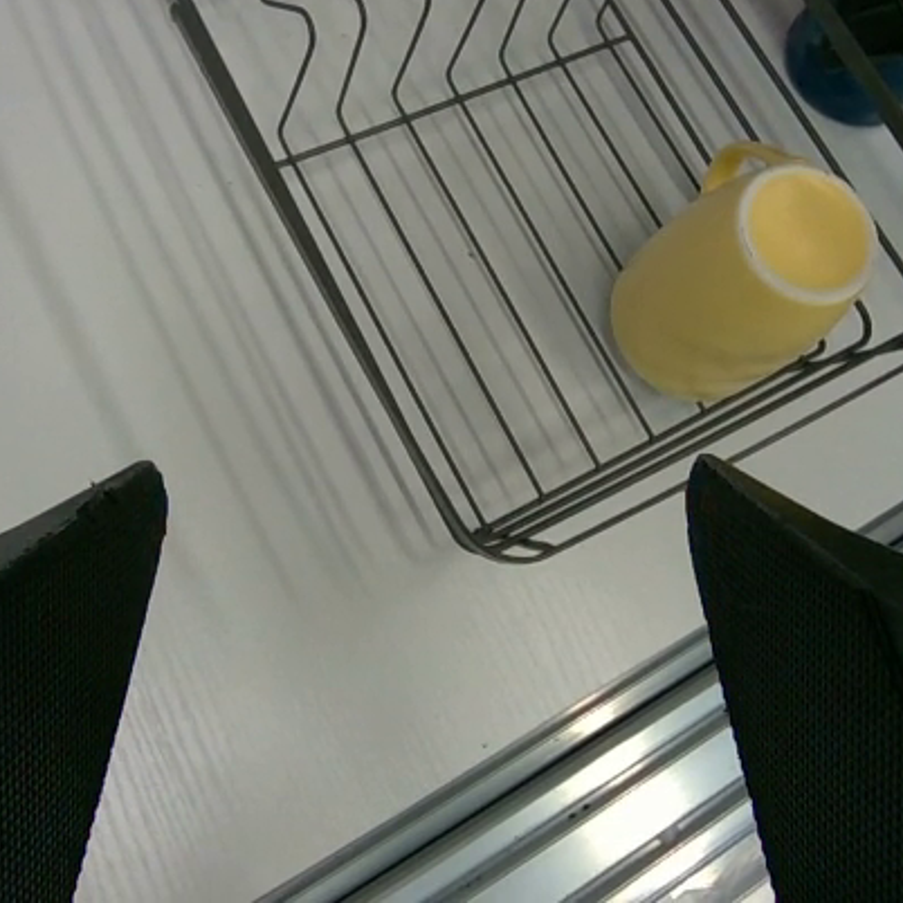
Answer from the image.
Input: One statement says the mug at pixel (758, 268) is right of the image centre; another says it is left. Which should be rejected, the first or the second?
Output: the second
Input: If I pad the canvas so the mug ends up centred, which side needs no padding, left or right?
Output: left
